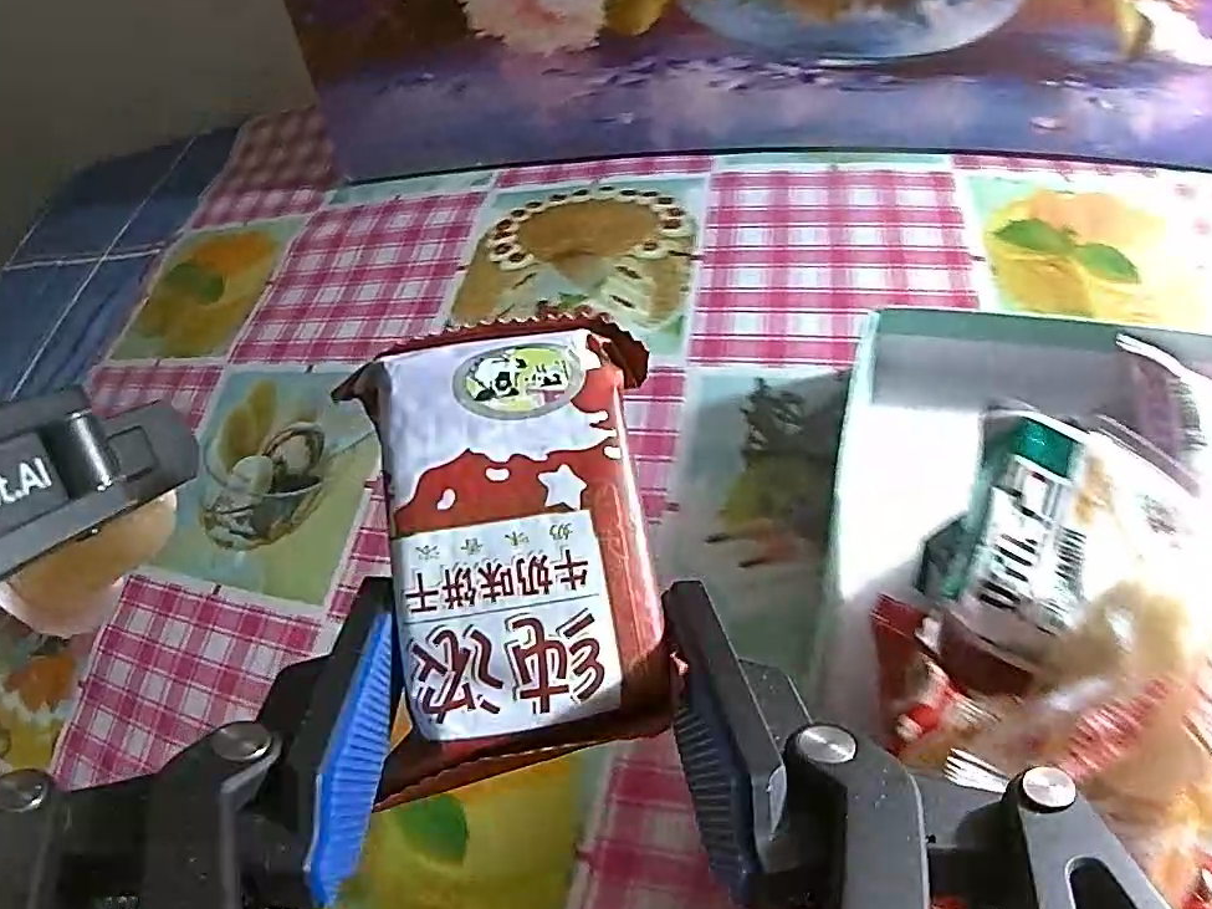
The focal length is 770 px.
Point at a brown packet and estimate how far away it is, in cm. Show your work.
Pixel: (526, 599)
Endpoints: (392, 568), (647, 540)
Size in the image = sqrt((647 - 392)**2 + (568 - 540)**2) = 257 px
Actual size ~ 3.8 cm
Depth = focal length * actual size / size in the image = 770 * 3.8 / 257 = 11.4 cm
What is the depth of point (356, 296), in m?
0.39
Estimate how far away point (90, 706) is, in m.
0.29
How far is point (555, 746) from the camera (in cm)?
9.9
